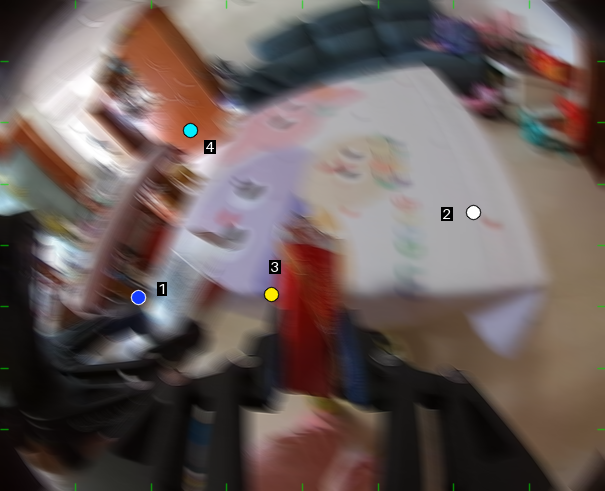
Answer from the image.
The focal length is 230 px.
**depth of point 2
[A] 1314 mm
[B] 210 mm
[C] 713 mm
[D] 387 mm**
B

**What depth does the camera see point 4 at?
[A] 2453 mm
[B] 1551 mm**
A

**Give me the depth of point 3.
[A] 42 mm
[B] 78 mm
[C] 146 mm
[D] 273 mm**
D

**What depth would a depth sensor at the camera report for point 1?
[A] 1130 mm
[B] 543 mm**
A

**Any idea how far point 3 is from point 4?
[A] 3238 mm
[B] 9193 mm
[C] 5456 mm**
A

